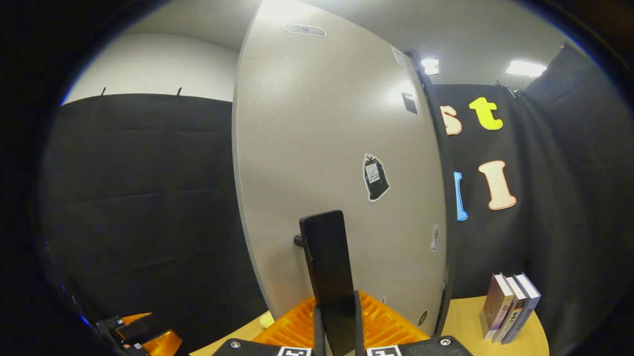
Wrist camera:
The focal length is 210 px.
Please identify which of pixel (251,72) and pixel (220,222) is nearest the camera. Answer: Pixel (251,72) is closer.
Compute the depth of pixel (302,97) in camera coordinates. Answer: Roughly 156 mm from the viewpoint.
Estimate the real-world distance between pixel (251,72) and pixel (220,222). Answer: Somewhere around 1044 mm.
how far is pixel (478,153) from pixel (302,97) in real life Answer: 1069 mm
